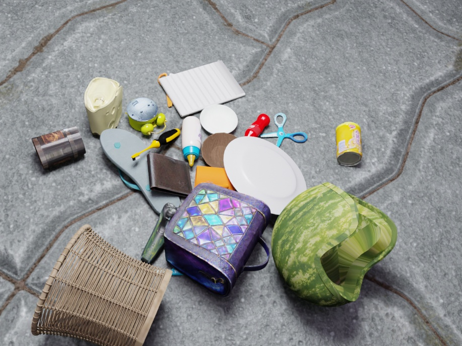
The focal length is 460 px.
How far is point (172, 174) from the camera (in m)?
1.119
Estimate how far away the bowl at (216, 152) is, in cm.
121.0
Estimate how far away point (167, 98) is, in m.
1.306
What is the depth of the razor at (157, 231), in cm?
106.2
